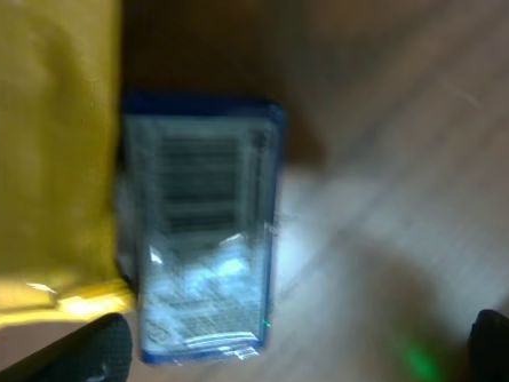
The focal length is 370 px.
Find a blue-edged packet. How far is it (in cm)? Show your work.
Position in the image: (198, 229)
Edge pixels: (127, 227), (275, 227)
Apparent size = 275 - 127 = 148 px
True size ≈ 3.8 cm
Distance = focal length * true size / apparent size = 370 * 3.8 / 148 = 9.5 cm
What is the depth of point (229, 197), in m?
0.095
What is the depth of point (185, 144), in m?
0.088
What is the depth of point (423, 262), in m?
0.153
